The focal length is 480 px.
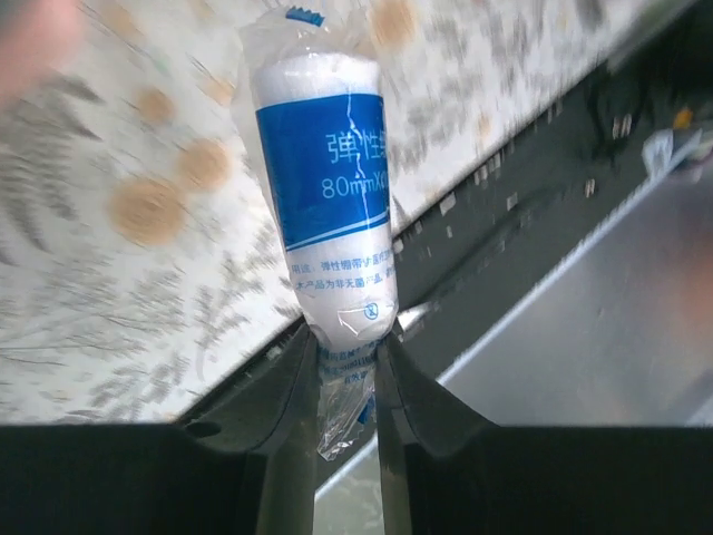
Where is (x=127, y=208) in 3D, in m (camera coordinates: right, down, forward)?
(-0.129, -0.033, 0.268)

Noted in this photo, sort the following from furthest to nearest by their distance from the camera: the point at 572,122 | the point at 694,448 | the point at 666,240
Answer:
the point at 666,240, the point at 572,122, the point at 694,448

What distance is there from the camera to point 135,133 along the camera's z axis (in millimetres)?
259

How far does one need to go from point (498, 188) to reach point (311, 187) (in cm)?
28.1

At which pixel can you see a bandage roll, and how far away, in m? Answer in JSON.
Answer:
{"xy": [325, 167], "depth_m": 0.115}

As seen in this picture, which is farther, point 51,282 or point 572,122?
point 572,122

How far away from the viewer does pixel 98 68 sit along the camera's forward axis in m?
0.244

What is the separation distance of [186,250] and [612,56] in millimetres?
355

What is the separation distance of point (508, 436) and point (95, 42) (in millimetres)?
281

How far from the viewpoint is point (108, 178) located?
0.260 m

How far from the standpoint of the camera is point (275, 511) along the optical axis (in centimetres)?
6.5

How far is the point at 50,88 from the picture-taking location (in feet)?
0.782

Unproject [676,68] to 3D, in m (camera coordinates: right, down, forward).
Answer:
(0.255, -0.158, 0.379)

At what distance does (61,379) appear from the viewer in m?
0.278

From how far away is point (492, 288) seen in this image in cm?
39.2

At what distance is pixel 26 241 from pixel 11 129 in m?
0.057

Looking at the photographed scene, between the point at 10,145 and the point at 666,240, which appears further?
the point at 666,240

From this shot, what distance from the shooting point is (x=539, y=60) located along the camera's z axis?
0.353 meters
